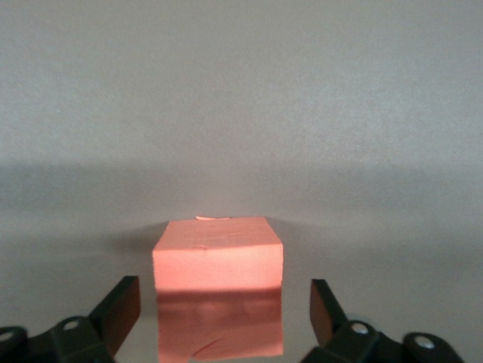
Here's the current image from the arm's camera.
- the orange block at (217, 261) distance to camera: 135mm
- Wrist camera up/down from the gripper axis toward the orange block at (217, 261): Up
